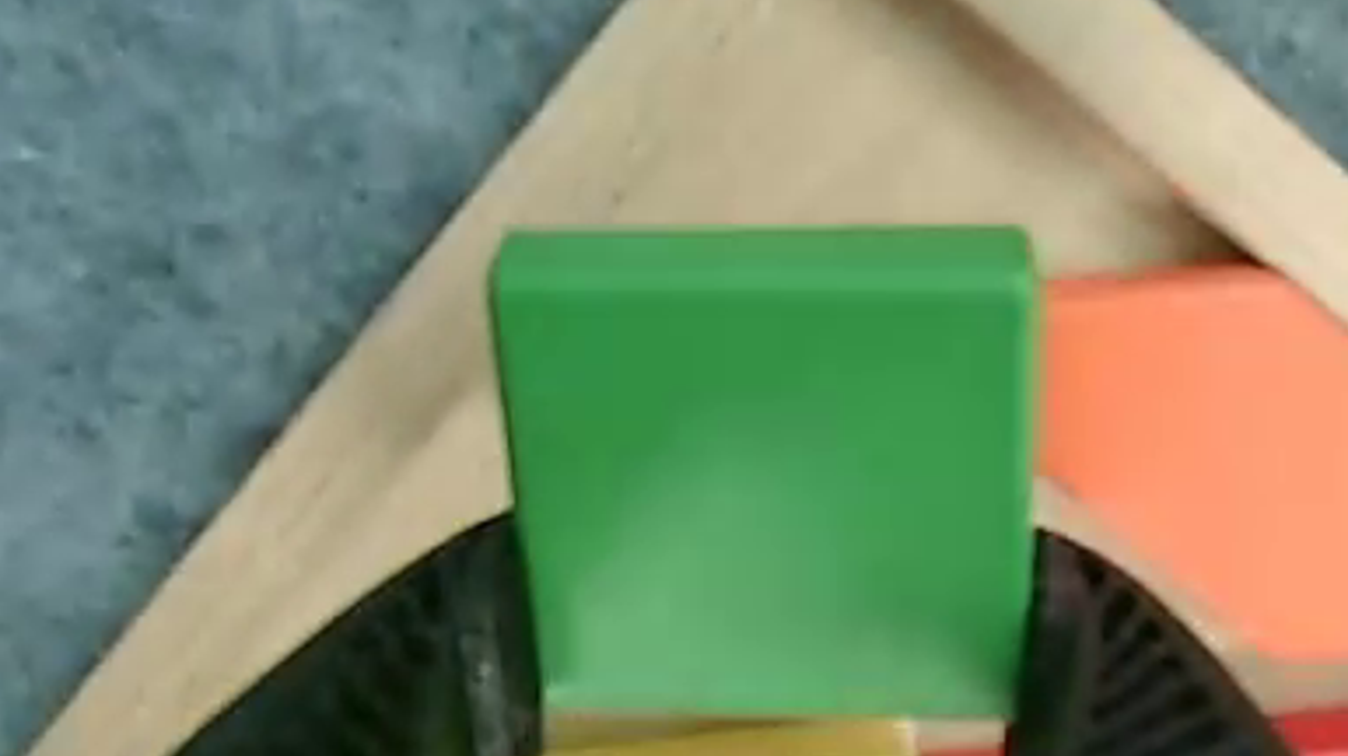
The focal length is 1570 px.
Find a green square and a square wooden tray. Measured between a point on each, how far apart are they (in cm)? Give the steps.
Green square: at (765, 456), depth ≈ 10.6 cm
Square wooden tray: at (603, 141), depth ≈ 12.5 cm
Difference in the image plane ≈ 2.6 cm
Depth difference = 12.5 - 10.6 = 1.9 cm
Total distance = sqrt(difference in the image plane^2 + depth difference^2) = sqrt(2.6^2 + 1.9^2) = 3.2 cm
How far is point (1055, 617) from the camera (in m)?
0.109
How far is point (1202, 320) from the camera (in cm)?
12.9
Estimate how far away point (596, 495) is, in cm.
10.9
